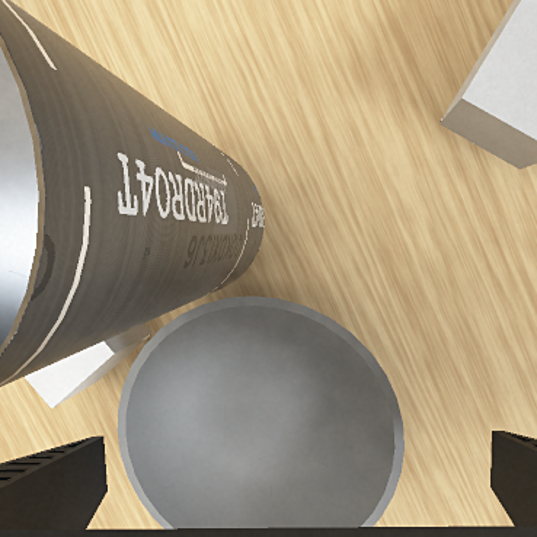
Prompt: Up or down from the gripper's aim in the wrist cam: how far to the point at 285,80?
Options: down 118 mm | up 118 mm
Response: up 118 mm

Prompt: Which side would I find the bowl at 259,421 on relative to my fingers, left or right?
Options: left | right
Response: left

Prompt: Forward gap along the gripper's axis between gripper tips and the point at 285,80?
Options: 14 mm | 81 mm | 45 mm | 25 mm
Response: 45 mm

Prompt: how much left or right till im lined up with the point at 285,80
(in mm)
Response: Left 4 mm.

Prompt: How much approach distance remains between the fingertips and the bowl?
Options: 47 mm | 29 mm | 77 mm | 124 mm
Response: 47 mm

